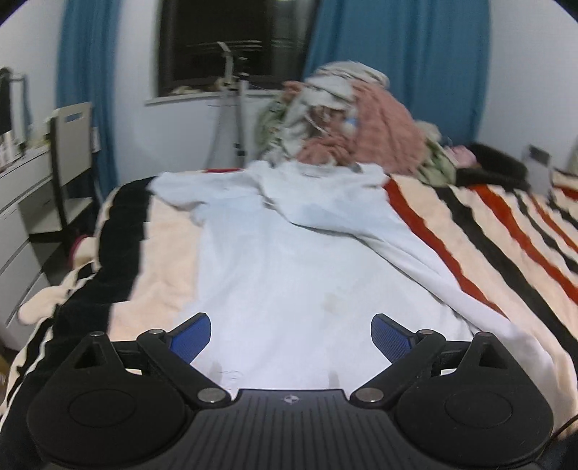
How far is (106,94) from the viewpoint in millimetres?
1194

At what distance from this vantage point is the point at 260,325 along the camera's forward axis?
28.4cm

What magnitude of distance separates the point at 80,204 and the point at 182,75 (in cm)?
104.7

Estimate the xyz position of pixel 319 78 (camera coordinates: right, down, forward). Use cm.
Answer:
(13.8, -87.9, 114.9)

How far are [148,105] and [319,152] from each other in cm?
117.7

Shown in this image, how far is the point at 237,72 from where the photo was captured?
3.759 ft

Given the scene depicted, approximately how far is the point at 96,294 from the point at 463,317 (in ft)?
1.55

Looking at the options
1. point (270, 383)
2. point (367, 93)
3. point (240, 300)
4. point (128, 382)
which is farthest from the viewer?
point (367, 93)

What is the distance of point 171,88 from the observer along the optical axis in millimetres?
1418

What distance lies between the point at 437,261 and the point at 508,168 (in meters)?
1.61

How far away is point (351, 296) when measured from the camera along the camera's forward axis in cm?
33.5

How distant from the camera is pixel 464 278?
0.41 m

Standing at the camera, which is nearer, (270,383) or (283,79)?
(270,383)

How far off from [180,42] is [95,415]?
2.00 meters

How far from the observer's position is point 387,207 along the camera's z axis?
0.56 metres

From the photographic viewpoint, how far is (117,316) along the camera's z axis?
250 millimetres

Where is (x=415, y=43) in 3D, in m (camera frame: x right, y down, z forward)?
(0.835, -1.421, 1.267)

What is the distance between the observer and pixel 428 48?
129.4 centimetres

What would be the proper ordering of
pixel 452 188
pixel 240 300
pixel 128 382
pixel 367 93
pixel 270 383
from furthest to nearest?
pixel 367 93
pixel 452 188
pixel 240 300
pixel 270 383
pixel 128 382

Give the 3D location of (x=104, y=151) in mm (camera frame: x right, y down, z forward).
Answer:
(-1231, -669, 1362)

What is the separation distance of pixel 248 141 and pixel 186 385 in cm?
161.3

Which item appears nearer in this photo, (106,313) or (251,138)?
(106,313)
